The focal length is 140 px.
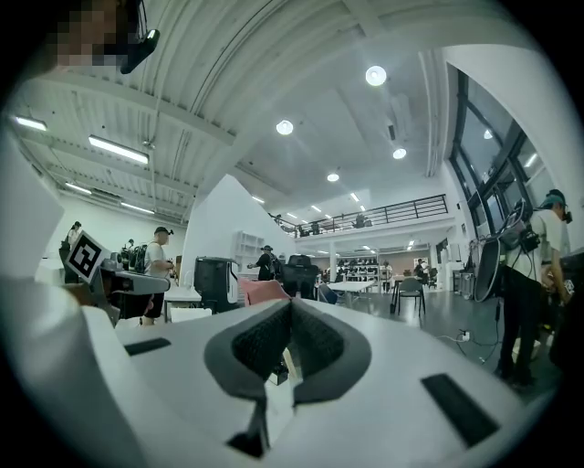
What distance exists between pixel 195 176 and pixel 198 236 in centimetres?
120.6

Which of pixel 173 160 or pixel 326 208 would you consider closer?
pixel 173 160

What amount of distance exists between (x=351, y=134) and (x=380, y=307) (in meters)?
5.64

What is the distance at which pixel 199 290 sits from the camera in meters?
1.97

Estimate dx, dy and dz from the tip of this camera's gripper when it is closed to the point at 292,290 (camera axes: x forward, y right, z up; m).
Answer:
(1.725, 0.016, -0.757)

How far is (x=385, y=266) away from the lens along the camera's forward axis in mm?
4971

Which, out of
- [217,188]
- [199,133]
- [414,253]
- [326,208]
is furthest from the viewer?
[326,208]

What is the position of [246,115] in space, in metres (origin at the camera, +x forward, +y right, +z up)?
(1.239, -0.507, 1.311)

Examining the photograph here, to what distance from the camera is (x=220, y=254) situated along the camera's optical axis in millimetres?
3076

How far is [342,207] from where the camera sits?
7.76m

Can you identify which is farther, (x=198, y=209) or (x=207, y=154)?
(x=198, y=209)

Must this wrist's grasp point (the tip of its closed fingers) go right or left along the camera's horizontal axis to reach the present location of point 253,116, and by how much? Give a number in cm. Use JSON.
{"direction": "left", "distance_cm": 39.3}

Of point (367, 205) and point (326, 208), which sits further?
point (326, 208)

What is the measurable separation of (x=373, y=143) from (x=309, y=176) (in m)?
3.36

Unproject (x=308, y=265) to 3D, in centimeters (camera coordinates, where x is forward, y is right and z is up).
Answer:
(179.2, 22.7, -44.6)

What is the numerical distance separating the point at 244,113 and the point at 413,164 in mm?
6574

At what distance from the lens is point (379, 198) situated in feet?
18.46

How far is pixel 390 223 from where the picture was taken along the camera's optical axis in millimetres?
4781

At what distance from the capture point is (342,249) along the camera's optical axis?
7178 mm

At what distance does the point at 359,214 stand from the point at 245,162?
6.05 meters

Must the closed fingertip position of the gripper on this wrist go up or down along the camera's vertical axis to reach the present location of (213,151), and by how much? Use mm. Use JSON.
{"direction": "up", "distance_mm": 1278}

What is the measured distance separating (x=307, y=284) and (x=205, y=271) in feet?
5.55

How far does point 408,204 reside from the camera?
4.58m

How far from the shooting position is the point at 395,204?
4.88 metres

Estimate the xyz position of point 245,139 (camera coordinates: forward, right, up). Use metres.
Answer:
(1.341, -0.528, 1.045)

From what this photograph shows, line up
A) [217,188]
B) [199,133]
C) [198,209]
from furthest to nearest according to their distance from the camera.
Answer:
[217,188] → [198,209] → [199,133]

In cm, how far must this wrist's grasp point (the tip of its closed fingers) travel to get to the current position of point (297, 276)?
179.3
